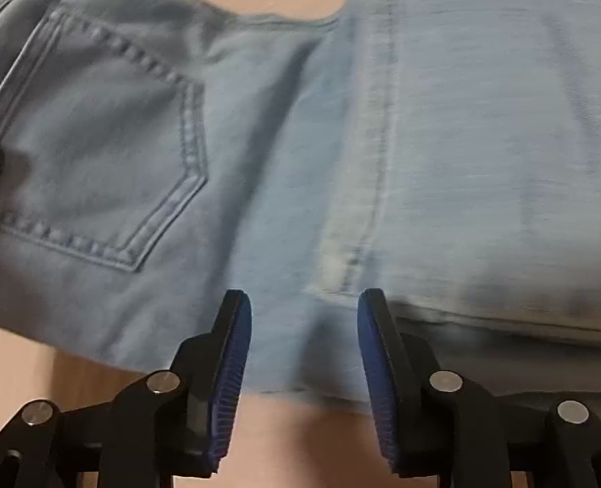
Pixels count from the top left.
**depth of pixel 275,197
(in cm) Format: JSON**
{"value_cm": 17.5}

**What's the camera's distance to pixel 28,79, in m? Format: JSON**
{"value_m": 0.130}

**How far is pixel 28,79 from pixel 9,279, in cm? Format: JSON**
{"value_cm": 7.5}

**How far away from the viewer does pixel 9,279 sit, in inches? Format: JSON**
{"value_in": 5.1}

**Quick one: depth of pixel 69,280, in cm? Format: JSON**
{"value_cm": 14.3}

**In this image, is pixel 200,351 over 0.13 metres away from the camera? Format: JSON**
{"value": false}

